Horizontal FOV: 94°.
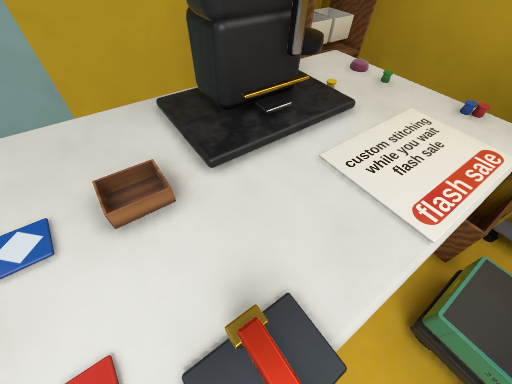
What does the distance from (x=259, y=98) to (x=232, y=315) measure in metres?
0.56

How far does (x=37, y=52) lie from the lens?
49.97 inches

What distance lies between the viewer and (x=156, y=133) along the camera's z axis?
63.8cm

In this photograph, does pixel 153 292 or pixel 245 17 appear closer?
pixel 153 292

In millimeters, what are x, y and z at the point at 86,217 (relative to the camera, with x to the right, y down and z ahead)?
(-326, 49, 456)

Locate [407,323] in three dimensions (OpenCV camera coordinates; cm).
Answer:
(65.7, 57.0, 102.9)

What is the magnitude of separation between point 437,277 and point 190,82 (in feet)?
6.66

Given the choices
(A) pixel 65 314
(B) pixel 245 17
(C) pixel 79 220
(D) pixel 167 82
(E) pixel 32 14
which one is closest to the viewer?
(A) pixel 65 314

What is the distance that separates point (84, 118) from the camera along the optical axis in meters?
0.67

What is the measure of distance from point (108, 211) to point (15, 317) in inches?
7.41

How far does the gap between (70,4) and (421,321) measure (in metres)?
2.21

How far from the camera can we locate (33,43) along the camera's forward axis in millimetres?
1240

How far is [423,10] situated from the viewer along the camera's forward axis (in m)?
1.57

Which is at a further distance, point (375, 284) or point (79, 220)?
point (79, 220)

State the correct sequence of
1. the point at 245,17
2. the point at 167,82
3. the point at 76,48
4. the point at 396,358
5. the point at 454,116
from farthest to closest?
the point at 167,82 > the point at 76,48 > the point at 396,358 > the point at 454,116 > the point at 245,17

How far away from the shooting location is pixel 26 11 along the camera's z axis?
115.9 centimetres

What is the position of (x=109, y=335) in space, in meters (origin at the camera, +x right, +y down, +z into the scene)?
(-0.204, 0.200, 0.331)

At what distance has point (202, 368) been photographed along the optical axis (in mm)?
300

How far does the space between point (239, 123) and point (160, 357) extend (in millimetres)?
516

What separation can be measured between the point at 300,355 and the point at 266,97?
0.64 metres

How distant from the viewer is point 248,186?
523 millimetres

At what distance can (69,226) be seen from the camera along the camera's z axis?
442mm

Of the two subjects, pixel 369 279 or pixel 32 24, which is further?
pixel 32 24
